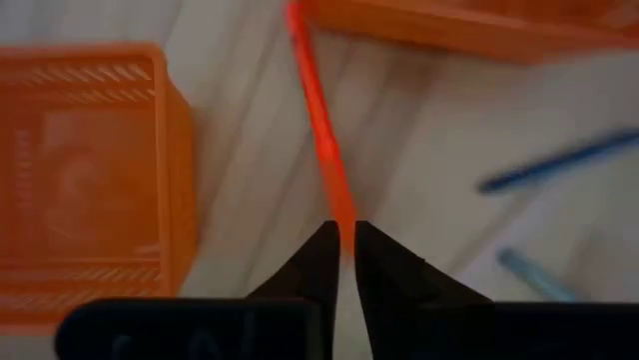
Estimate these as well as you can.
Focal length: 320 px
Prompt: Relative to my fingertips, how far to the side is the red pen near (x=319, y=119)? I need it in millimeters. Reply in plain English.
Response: I need to move sideways to line up with the red pen near (x=319, y=119), and the move is 12 mm left.

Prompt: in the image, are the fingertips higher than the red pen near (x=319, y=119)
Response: No.

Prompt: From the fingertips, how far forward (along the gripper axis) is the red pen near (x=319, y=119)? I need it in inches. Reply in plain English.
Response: Looking down the gripper's axis, the fingertips are behind the red pen near (x=319, y=119) by 3.0 in.

